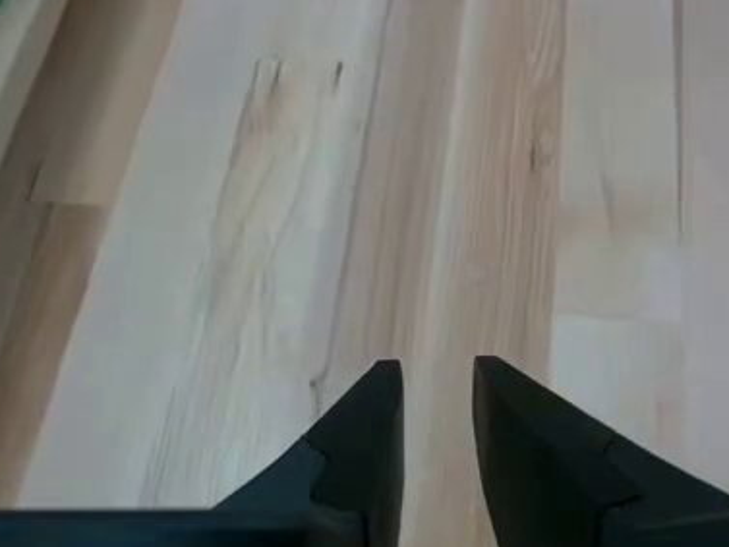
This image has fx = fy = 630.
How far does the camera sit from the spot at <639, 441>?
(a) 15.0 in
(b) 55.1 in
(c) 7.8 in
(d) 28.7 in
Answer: c
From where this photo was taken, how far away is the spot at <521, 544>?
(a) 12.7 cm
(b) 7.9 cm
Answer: b
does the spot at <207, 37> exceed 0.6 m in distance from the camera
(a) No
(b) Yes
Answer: a
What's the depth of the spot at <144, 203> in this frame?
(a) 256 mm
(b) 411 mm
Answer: a
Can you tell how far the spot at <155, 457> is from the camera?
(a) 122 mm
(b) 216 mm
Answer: b
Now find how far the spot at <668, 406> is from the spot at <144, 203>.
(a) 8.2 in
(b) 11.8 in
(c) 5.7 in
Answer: a
